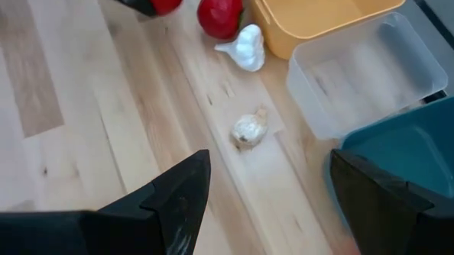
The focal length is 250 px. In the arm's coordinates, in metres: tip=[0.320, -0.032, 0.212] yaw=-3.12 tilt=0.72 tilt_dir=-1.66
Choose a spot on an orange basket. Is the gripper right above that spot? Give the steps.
Orange basket: at (322, 11)
Where the gripper would land: (240, 194)
Offset right in the picture ~ 0.131 m
Offset up in the picture ~ 0.294 m
Picture right, in the arm's axes = (cos(yaw), sin(yaw)) = (cos(-3.12), sin(-3.12)) = (-1.000, -0.022)
Picture up, in the arm's axes = (-sin(yaw), cos(yaw)) = (0.022, -1.000)
Move = offset right * picture right + offset up * picture up = 0.131 * (-1.000, -0.022) + 0.294 * (0.022, -1.000) = (-0.125, -0.297) m
Goal = tip + move = (0.320, -0.032) + (-0.125, -0.297) = (0.195, -0.329) m
Distance to move = sqrt((-0.125)**2 + (-0.297)**2) = 0.322 m
Lined up (within 0.02 m)? 0.322 >= 0.02, so no
